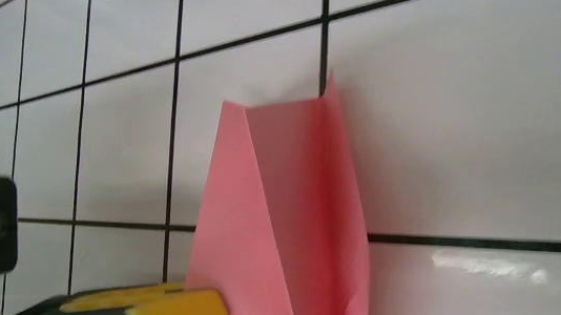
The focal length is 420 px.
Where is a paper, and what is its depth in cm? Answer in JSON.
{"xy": [281, 245], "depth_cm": 15.2}
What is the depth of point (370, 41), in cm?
17.9
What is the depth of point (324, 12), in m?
0.193
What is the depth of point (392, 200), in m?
0.169
